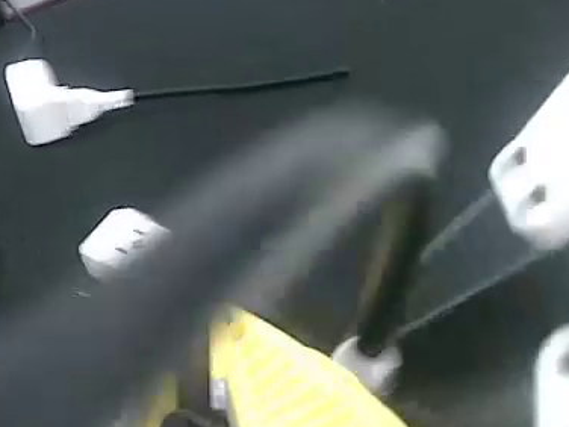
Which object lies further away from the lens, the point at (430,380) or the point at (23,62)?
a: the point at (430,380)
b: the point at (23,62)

b

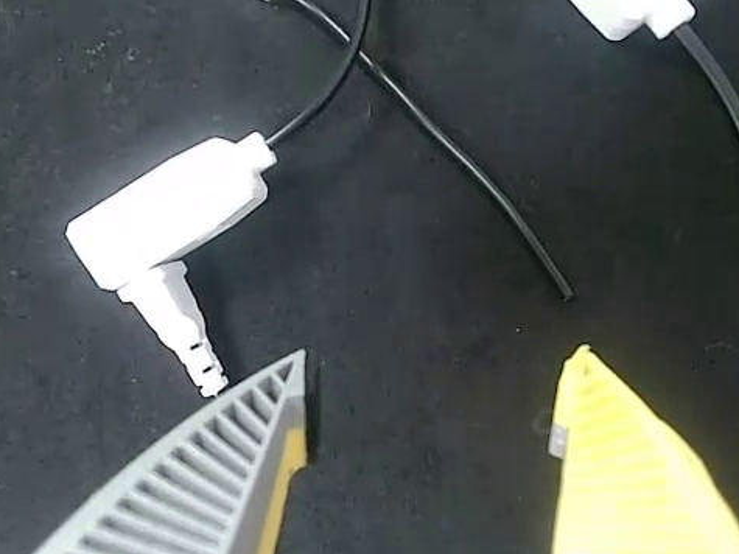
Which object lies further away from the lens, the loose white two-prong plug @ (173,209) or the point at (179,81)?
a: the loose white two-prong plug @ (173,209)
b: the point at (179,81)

b

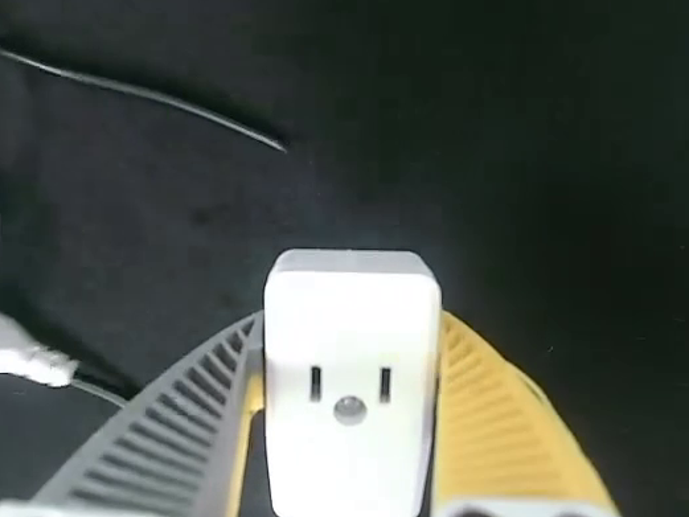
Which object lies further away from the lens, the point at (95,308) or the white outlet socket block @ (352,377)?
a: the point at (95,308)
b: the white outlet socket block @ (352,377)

a

